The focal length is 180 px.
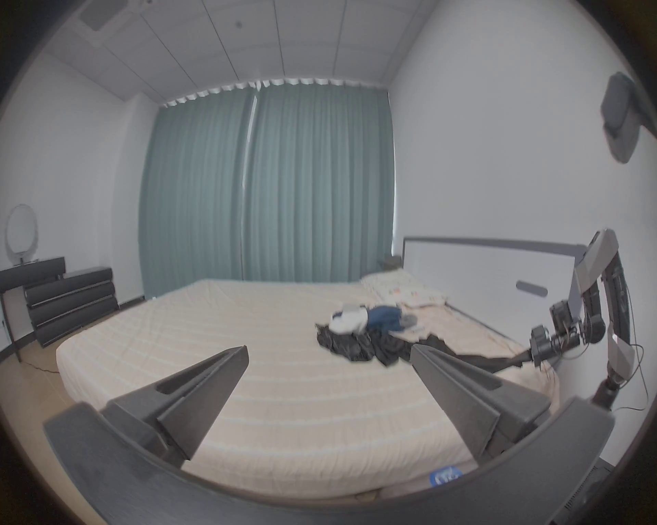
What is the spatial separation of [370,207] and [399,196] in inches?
13.41

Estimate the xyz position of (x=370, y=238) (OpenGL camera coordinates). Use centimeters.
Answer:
(49.2, 27.0, -197.6)

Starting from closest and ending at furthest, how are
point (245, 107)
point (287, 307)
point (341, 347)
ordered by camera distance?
point (341, 347)
point (287, 307)
point (245, 107)

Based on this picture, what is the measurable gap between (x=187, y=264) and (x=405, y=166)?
272.5 cm

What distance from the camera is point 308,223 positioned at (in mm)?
1886

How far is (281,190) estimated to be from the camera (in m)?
1.814

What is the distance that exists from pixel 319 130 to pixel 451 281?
6.561 feet

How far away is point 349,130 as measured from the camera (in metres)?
1.771

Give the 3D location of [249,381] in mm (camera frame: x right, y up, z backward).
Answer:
(-233, -359, -442)

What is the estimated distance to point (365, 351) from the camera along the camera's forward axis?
58.6 centimetres

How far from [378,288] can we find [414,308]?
32.1 centimetres

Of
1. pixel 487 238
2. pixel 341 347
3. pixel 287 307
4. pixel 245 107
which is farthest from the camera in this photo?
pixel 245 107

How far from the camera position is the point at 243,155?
1717mm

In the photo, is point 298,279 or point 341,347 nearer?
point 341,347

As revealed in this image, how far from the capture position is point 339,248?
1951 millimetres

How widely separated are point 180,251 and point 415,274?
2606 millimetres

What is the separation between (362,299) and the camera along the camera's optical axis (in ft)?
3.873

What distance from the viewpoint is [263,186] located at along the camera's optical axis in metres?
1.792

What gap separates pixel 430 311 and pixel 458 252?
393 millimetres

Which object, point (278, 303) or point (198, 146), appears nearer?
point (278, 303)

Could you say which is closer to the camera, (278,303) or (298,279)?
(278,303)

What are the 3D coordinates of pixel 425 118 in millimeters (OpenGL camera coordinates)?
(827, 1216, -1116)

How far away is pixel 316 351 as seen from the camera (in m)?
0.627
